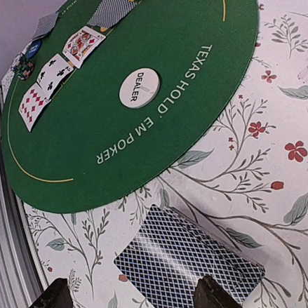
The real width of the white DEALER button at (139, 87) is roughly 5 centimetres.
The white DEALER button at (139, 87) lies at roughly 24 centimetres from the camera.
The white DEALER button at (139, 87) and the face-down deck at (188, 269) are 18 centimetres apart.
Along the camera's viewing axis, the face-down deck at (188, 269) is 14 centimetres out.
